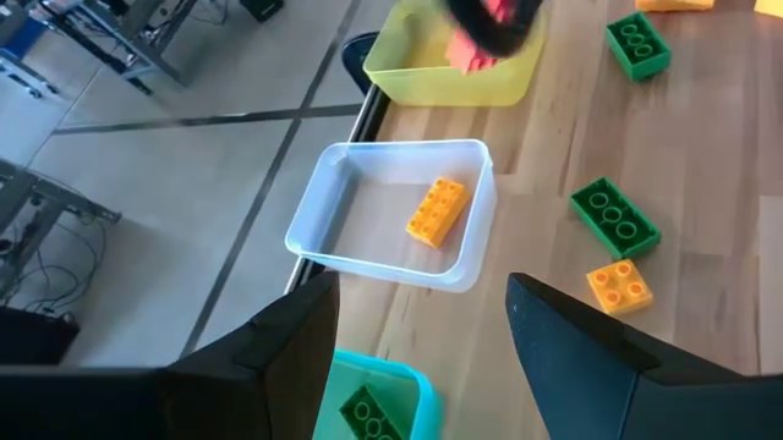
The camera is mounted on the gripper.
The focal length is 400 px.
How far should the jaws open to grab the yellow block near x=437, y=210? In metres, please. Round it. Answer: About 0.04 metres, judging by the image.
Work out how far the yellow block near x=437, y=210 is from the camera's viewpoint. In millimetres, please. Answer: About 378 millimetres from the camera.
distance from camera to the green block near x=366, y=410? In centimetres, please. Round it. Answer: Looks like 33 centimetres.
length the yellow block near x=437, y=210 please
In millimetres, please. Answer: Somewhere around 67 millimetres.
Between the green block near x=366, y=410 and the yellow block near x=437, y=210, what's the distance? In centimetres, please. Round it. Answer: I get 19 centimetres.
